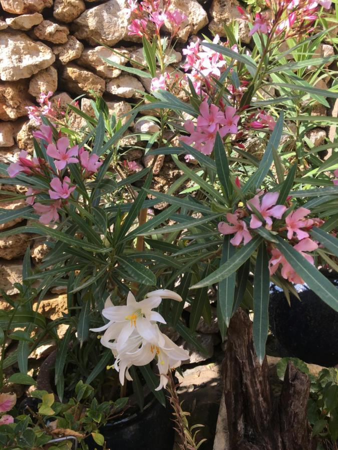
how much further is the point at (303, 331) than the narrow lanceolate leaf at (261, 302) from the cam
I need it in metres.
0.70 metres.
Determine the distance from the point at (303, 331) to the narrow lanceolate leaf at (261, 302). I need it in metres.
0.75 metres.
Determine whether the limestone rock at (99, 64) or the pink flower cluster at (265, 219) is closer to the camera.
The pink flower cluster.
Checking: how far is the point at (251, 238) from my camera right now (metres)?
0.66 metres.
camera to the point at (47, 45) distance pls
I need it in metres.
1.37 metres.
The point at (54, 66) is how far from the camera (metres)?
1.40 metres.
